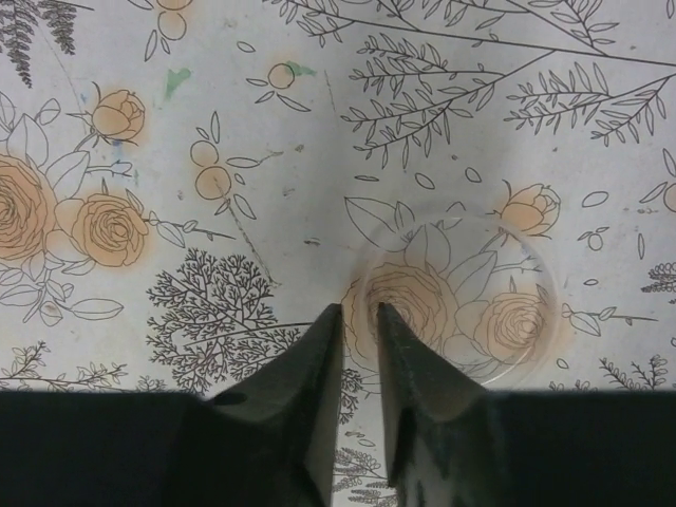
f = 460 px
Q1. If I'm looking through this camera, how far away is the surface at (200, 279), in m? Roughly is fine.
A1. Somewhere near 0.16 m.

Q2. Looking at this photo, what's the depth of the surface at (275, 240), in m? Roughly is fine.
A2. Close to 0.16 m.

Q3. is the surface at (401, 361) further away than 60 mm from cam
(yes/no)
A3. yes

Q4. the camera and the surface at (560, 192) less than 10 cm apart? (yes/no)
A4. no

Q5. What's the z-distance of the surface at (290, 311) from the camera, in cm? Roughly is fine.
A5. I'd estimate 16 cm.

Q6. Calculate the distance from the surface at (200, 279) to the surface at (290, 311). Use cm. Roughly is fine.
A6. 3 cm or so.

